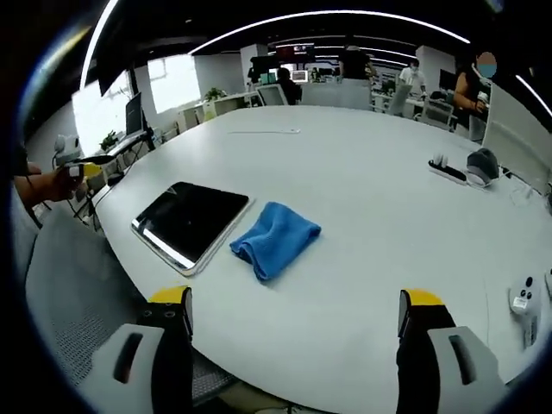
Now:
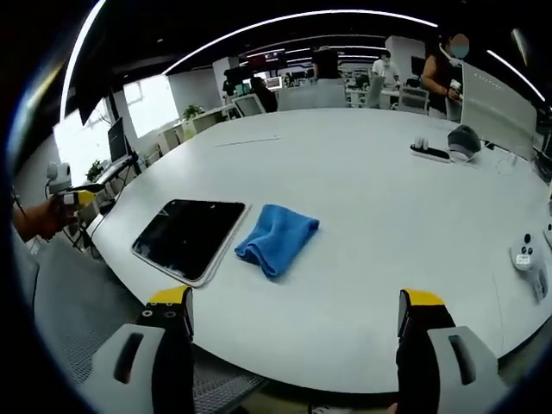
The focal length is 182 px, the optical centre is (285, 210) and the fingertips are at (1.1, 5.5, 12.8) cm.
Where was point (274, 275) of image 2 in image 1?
[265, 279]
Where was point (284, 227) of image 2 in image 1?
[285, 228]
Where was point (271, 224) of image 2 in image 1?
[271, 223]
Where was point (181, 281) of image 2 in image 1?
[174, 267]
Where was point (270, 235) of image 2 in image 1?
[267, 236]
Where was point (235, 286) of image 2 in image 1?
[226, 283]
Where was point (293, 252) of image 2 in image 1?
[288, 258]
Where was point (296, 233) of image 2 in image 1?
[294, 238]
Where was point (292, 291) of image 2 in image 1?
[284, 296]
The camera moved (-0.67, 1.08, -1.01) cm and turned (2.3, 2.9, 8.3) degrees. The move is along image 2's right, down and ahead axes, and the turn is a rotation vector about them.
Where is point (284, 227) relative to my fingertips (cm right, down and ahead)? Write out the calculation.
In image 1: (285, 228)
Lens distortion: small
Without the rotation = (285, 228) rotated by (-2.3, -2.9, -8.3) degrees = (279, 236)
Shift in y = 236 - 227 = 9 px, too small to triangulate
Depth ≈ 23.2 cm
Right of the camera = (x - centre x) * depth / focal length = (284 - 285) * 23.2 / 182 = -0.1 cm
Down from the camera = (y - centre y) * depth / focal length = (227 - 210) * 23.2 / 182 = 2.2 cm
Offset = (right, down, depth) - fingertips = (-0.1, 2.2, 23.2) - (1.1, 5.5, 12.8) = (-1.2, -3.3, 10.4) cm
Would the fingertips close on that exact spot? no
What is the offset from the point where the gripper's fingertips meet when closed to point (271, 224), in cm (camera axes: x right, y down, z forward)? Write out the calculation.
In image 1: (271, 223)
Lens distortion: small
Without the rotation = (271, 223) rotated by (-2.3, -2.9, -8.3) degrees = (264, 233)
Shift in y = 233 - 224 = 9 px, too small to triangulate
Depth ≈ 24.2 cm
Right of the camera = (x - centre x) * depth / focal length = (271 - 285) * 24.2 / 182 = -1.9 cm
Down from the camera = (y - centre y) * depth / focal length = (224 - 210) * 24.2 / 182 = 1.9 cm
Offset = (right, down, depth) - fingertips = (-1.9, 1.9, 24.2) - (1.1, 5.5, 12.8) = (-3.0, -3.6, 11.4) cm
Would the fingertips close on that exact spot? no
